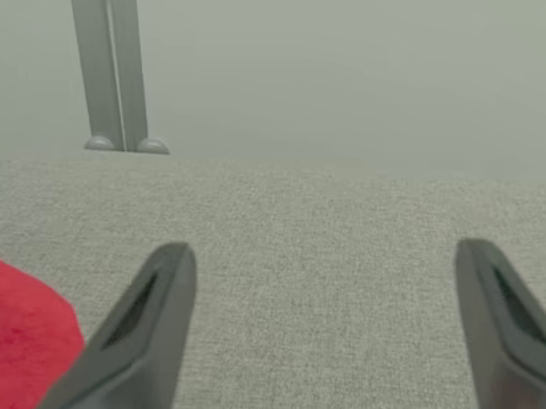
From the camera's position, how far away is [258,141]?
84.6 centimetres

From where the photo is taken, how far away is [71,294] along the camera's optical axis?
32.5cm

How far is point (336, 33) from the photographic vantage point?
0.773 m

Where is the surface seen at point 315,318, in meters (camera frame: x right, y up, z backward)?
(0.021, -0.055, -0.316)

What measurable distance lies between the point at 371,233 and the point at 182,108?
494 mm

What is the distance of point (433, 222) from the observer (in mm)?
407

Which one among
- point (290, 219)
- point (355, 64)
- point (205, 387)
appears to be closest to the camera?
point (205, 387)

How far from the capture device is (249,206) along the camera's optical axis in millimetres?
415

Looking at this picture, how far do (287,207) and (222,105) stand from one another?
43.3 centimetres

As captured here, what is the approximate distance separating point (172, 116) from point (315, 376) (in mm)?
604

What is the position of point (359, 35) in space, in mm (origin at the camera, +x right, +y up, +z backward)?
(102, 198, -771)

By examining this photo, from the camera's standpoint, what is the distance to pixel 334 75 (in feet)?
2.616

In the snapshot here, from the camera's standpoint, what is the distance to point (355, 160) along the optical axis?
847 millimetres

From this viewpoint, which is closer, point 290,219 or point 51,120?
point 290,219

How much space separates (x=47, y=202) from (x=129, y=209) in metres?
0.052

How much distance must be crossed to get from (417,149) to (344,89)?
12.3 cm

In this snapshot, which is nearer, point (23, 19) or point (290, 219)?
point (290, 219)

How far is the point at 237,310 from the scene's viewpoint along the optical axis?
1.049ft

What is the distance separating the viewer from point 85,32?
79.7cm

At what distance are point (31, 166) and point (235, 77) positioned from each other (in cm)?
38.5

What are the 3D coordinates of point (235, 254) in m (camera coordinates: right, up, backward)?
(-0.020, -0.028, -0.362)

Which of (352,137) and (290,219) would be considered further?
(352,137)

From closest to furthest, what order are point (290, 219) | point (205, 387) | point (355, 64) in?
1. point (205, 387)
2. point (290, 219)
3. point (355, 64)
